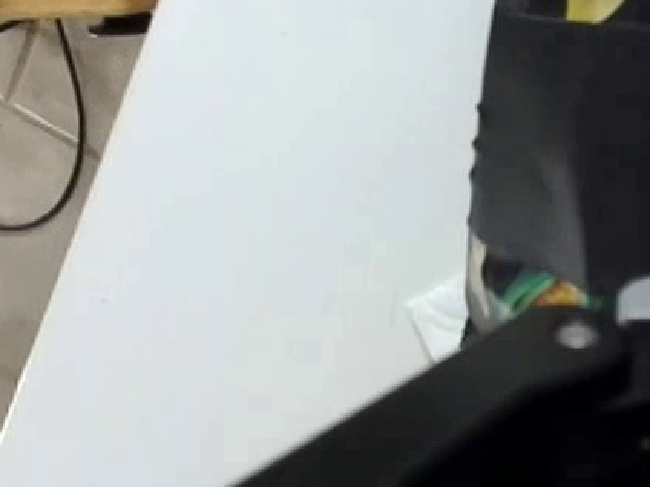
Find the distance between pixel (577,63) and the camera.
17.9 cm.
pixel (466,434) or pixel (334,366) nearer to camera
Pixel (466,434).
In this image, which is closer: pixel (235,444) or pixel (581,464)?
Pixel (581,464).
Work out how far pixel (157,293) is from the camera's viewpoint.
40.8 cm.
